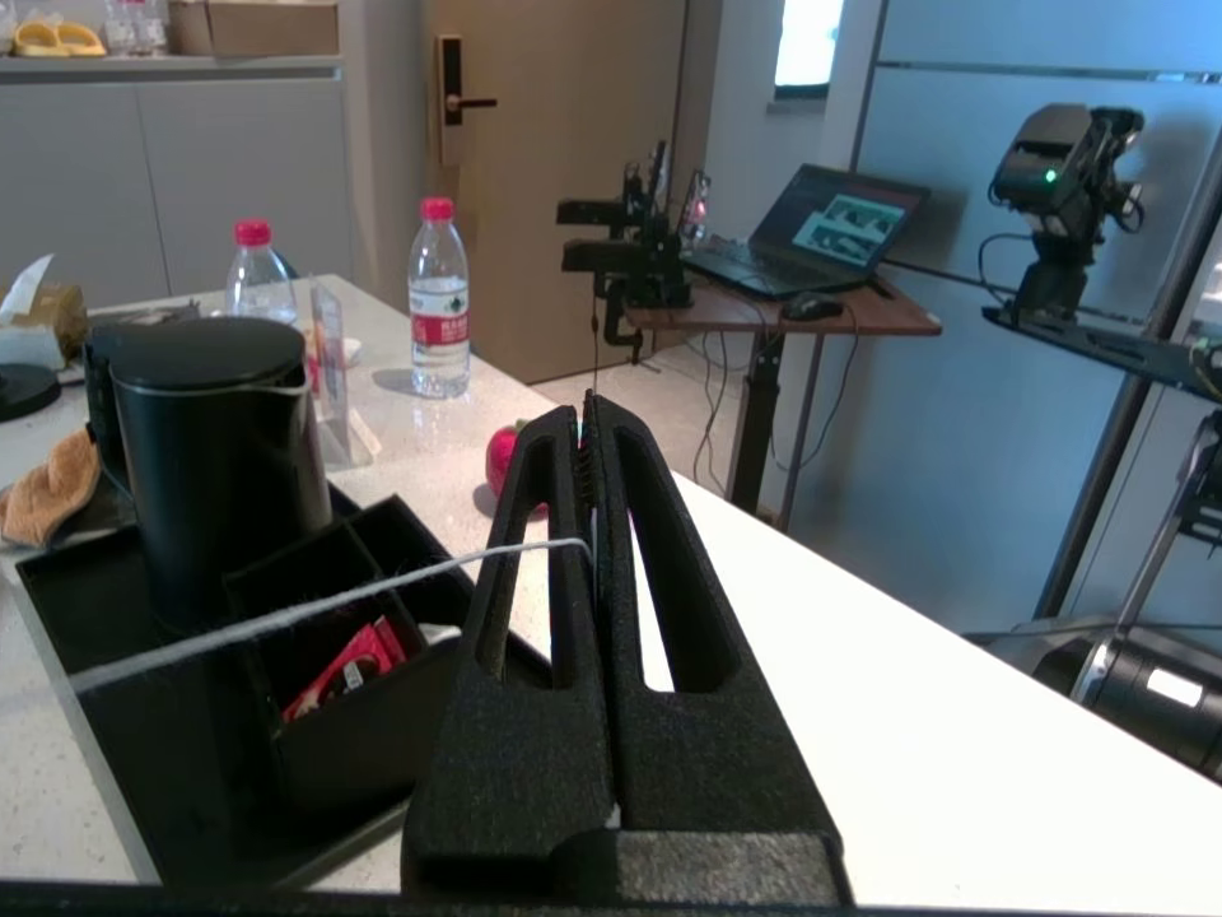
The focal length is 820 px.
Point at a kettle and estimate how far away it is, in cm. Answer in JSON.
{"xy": [211, 459], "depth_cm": 50.2}
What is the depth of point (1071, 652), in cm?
132.1
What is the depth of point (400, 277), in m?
2.646
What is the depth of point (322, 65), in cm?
217.9
